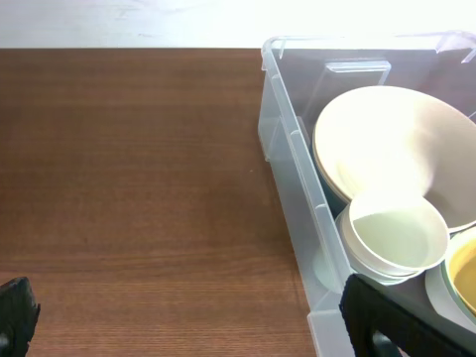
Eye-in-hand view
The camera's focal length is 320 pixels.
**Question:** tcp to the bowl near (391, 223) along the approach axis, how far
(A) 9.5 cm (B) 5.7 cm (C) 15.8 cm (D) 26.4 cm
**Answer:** C

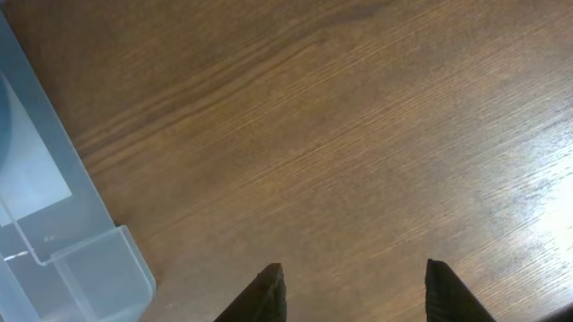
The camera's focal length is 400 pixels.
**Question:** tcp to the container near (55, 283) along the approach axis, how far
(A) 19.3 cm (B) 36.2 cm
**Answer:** A

